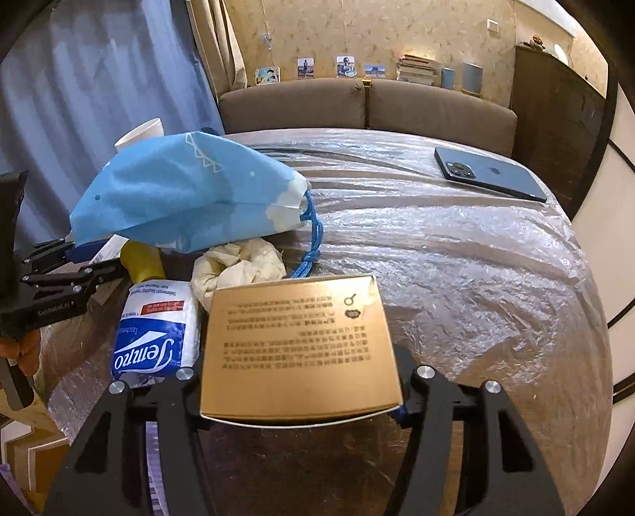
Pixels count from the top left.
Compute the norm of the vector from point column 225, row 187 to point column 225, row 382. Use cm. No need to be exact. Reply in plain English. Roughly 11 cm in a straight line.
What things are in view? A light blue drawstring bag, a cardboard box, a blue and white packet, a phone, a white cup, a plastic-covered table, a brown sofa, a blue curtain, books, small pictures and black gripper parts are in view.
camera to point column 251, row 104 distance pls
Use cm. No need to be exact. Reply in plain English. Around 126 cm.
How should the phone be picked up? Grip it gently by its long edges and avoid pressing on the camera lenses.
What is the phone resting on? The phone is resting on the plastic-covered table.
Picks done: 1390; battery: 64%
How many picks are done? 1390 picks
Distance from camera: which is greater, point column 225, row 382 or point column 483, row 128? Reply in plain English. It's point column 483, row 128.
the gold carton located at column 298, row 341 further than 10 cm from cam No
